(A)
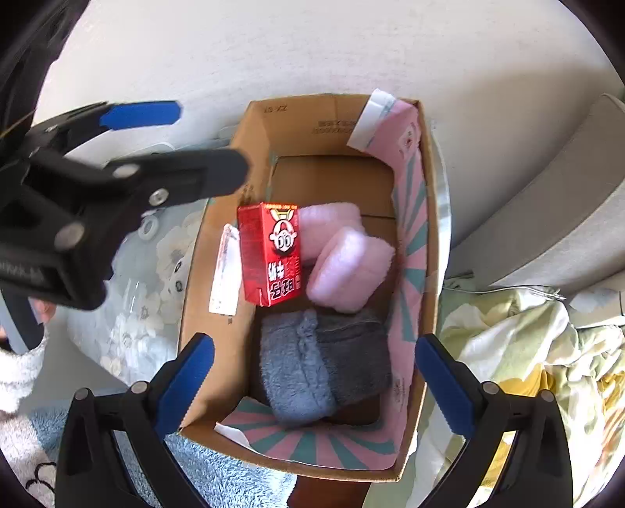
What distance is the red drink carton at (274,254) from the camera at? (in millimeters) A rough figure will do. 197
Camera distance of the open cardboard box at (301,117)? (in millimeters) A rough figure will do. 222
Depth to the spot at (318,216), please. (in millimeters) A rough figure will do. 221
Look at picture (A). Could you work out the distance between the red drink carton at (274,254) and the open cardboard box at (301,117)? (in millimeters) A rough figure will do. 154
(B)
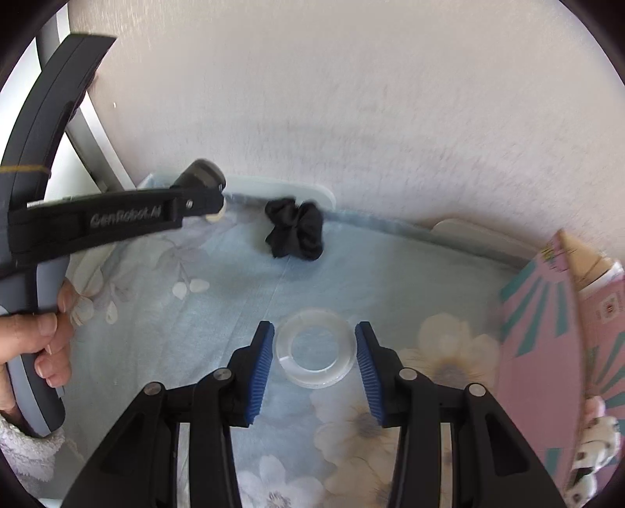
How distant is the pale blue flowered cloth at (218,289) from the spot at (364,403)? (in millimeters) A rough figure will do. 162
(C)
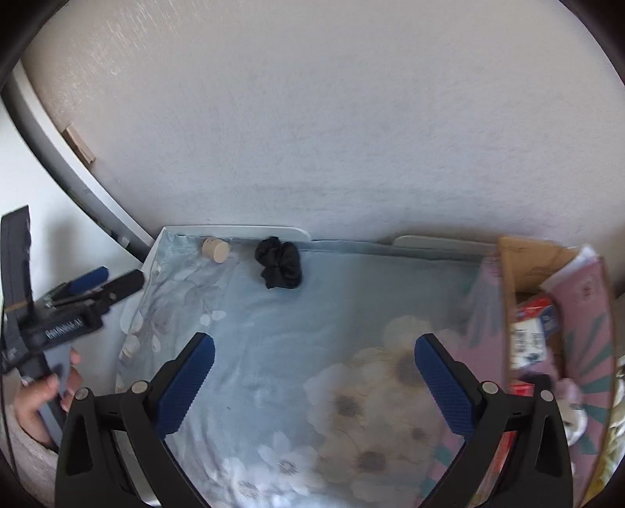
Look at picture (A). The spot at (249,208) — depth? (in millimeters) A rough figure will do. 190
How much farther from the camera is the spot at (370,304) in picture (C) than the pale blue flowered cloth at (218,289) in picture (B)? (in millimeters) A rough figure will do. 49
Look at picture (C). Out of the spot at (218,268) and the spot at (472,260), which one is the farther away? spot at (218,268)
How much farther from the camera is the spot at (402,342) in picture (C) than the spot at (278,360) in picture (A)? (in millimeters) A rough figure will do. 56
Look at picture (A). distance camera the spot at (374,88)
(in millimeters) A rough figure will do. 212
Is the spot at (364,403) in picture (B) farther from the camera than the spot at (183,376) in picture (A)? yes
